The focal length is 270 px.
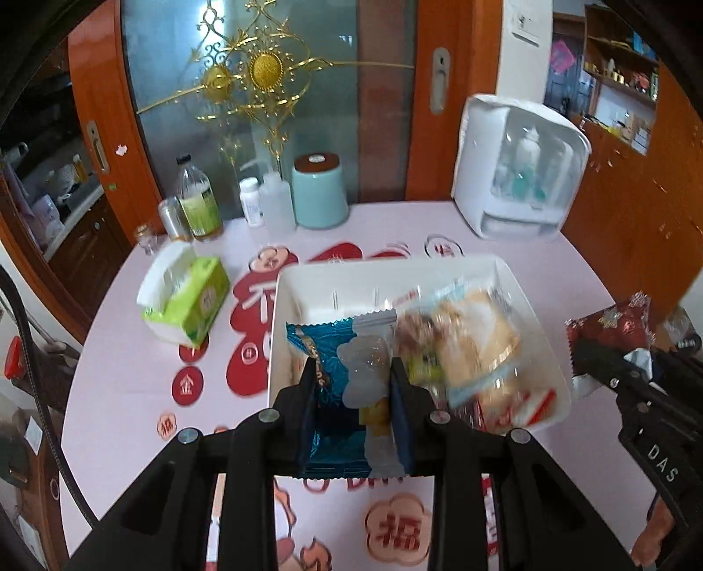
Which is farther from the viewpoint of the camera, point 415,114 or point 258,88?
point 415,114

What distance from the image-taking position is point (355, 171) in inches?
23.06

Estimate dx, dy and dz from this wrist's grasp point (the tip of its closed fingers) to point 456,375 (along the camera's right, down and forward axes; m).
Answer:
(0.117, 0.051, 0.141)

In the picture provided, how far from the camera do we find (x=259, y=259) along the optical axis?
48.0 cm

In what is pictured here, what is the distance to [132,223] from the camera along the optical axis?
53.3 cm

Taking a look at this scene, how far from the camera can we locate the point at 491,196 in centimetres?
42.4

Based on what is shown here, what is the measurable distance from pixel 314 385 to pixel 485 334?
0.245 meters

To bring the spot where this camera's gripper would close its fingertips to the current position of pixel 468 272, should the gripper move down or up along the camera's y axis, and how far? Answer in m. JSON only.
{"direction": "up", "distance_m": 0.072}

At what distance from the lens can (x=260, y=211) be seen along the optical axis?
1.684 feet

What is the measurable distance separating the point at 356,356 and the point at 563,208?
1.987 feet

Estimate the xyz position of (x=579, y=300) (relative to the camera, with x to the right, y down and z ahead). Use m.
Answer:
(0.471, 0.006, 0.404)

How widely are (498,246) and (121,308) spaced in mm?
796

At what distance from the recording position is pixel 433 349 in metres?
0.306

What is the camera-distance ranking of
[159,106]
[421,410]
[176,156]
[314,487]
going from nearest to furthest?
[421,410] → [314,487] → [159,106] → [176,156]

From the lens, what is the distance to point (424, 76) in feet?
1.310

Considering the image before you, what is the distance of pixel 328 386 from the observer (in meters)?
0.099

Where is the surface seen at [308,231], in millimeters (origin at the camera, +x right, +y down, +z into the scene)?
(-83, -133, 531)

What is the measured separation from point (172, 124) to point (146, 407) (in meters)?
0.552

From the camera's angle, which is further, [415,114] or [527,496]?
[415,114]

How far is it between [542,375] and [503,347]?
0.078m

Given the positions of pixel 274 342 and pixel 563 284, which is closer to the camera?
pixel 274 342

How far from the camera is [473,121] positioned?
399 mm

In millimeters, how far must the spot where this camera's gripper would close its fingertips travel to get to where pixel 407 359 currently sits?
188

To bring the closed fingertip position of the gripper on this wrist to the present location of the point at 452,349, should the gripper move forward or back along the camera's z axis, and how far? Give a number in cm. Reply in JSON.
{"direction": "forward", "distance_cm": 15.7}

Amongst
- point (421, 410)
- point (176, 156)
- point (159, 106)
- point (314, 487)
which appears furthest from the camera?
point (176, 156)

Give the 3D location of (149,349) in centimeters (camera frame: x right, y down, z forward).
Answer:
(-32.9, 8.6, 35.0)

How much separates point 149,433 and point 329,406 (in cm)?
34.9
